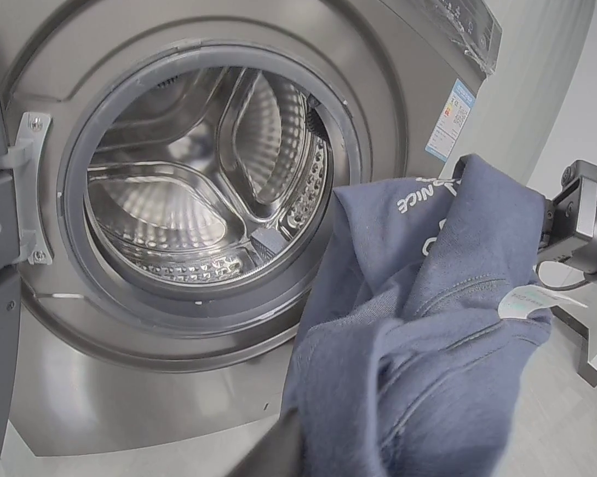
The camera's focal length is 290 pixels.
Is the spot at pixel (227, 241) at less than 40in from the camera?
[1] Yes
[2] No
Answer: 1
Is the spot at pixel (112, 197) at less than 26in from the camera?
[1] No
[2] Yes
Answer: 2
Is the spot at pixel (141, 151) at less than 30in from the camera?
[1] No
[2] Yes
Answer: 2
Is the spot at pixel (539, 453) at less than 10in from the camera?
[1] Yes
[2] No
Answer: 2
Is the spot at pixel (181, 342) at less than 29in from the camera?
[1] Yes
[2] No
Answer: 1
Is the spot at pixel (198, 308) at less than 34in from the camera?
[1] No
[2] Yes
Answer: 2
